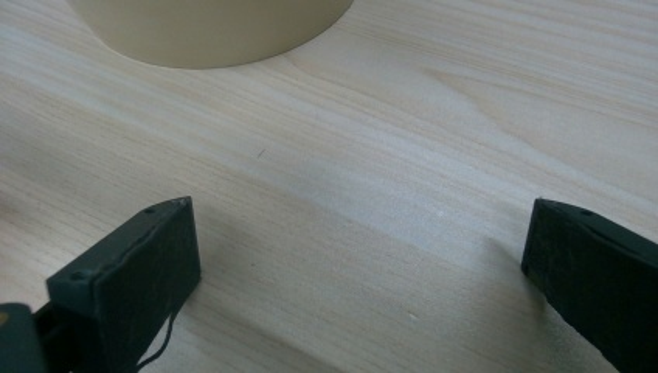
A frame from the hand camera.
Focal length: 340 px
- Check whether the distance from the camera to the spot at pixel [574, 84] exceeds 0.06 meters. Return a boolean.
- true
- the camera and the spot at pixel [200, 350] less than 0.04 meters apart? Return a boolean.
- false
- What distance is the spot at pixel [458, 190] from the camera at? In metres, please.
- approx. 0.11 meters
